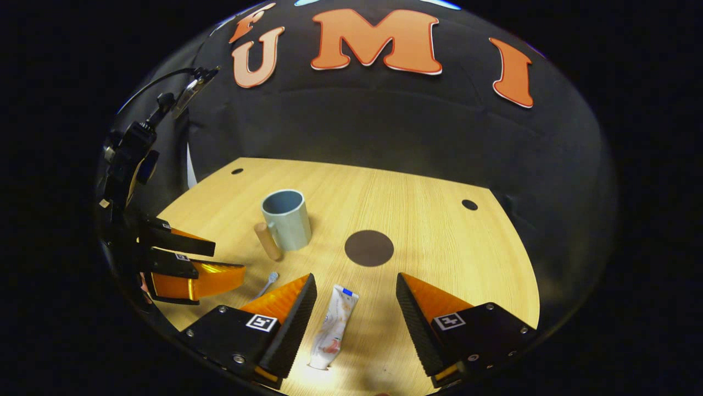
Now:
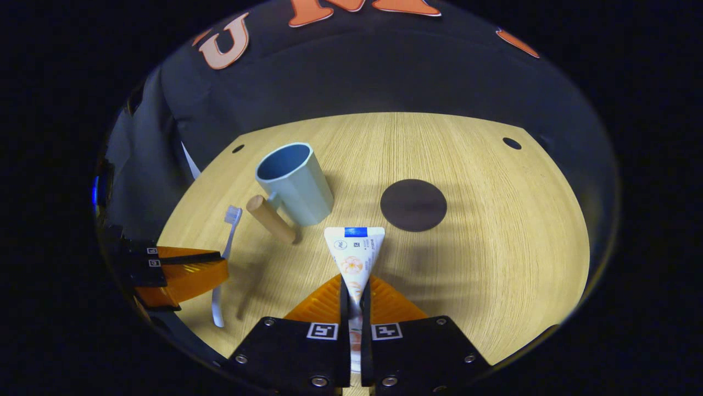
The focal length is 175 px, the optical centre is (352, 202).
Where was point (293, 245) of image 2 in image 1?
[276, 261]
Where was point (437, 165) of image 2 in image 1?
[395, 221]
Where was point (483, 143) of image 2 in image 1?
[441, 204]
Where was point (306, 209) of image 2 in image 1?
[291, 239]
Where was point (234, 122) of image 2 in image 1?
[239, 143]
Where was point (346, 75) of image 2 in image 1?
[344, 133]
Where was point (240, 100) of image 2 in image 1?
[252, 128]
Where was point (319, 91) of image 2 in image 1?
[319, 142]
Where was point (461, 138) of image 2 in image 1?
[423, 200]
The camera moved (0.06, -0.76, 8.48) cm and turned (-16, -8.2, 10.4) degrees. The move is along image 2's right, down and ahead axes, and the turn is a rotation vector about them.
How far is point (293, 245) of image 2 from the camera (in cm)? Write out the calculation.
In image 1: (276, 261)
Lens distortion: too large to triangulate
Depth ≈ 21.1 cm
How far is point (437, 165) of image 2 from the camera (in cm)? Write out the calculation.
In image 1: (395, 221)
Lens distortion: too large to triangulate
Depth ≈ 25.3 cm
